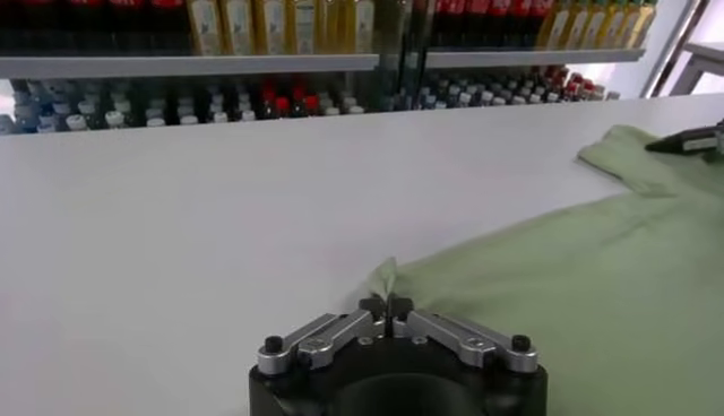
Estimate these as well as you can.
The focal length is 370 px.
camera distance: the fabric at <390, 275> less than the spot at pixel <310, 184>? yep
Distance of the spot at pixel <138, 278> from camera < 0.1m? nope
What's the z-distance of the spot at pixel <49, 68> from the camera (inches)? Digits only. 28.8
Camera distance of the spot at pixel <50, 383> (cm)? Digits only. 17.8
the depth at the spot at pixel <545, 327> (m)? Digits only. 0.227
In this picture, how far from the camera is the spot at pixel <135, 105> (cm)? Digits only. 95.6
